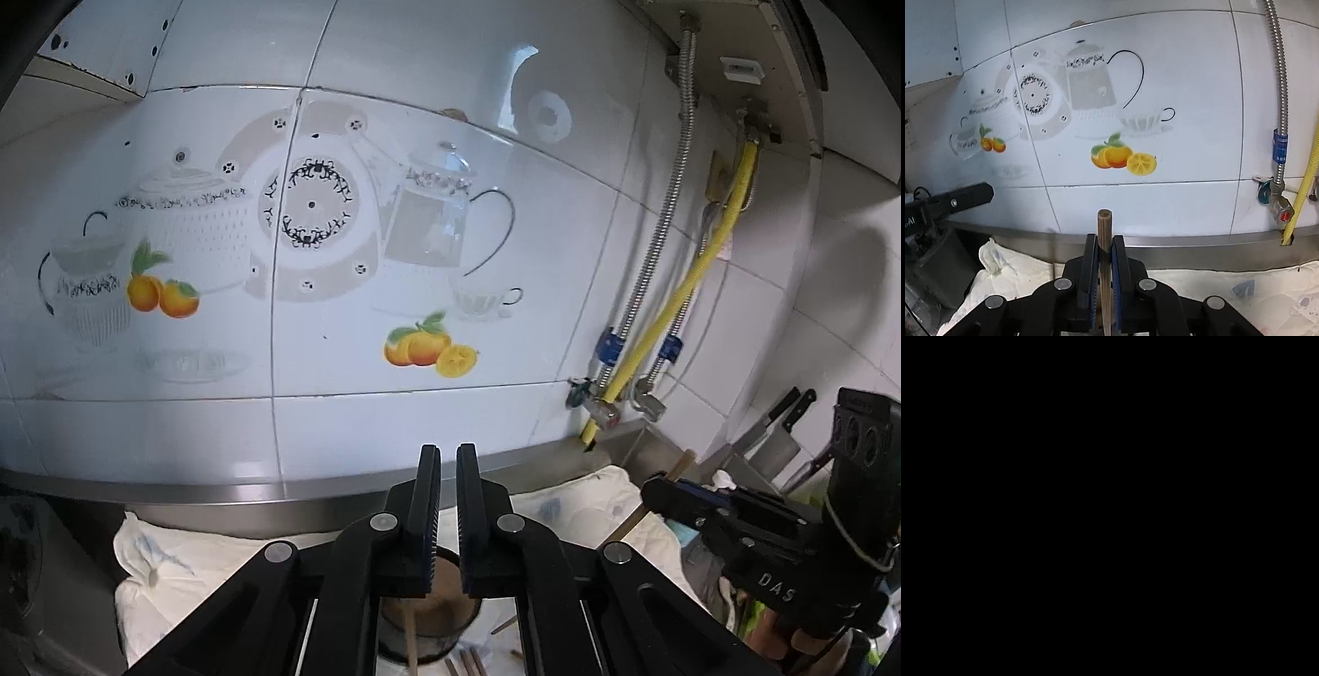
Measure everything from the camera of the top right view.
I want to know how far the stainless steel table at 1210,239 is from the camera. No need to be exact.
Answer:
35 cm.
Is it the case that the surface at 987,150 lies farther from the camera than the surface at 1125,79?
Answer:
Yes.
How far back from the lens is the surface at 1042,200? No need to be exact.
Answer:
41 cm.
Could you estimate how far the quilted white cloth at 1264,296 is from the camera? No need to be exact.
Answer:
29 cm.
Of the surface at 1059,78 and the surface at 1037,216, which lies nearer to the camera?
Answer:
The surface at 1059,78.
